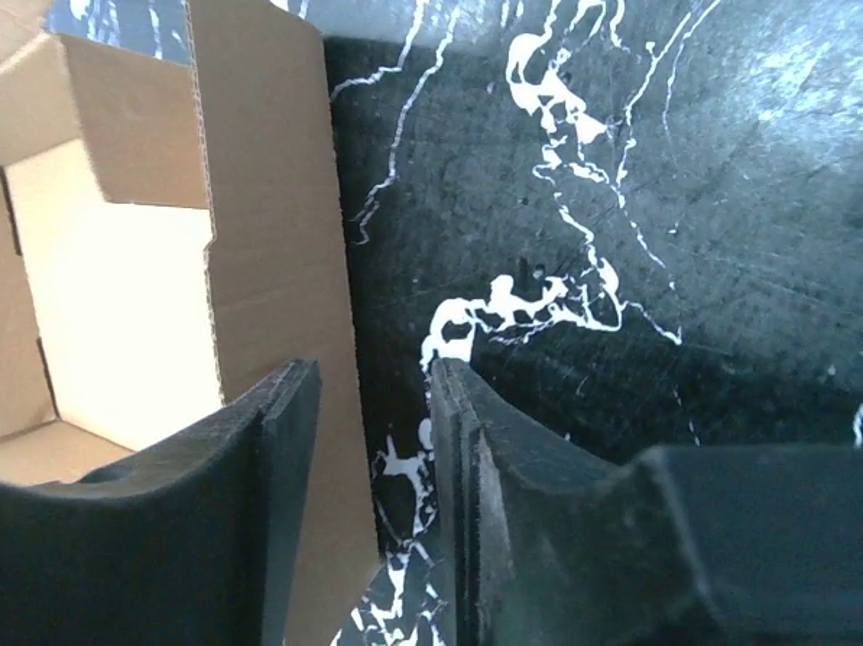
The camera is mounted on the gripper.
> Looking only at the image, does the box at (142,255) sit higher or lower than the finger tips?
Higher
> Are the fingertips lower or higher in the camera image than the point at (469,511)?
Higher
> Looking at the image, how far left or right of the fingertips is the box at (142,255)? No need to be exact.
Left 4 inches
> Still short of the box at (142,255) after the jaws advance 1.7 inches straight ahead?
Yes
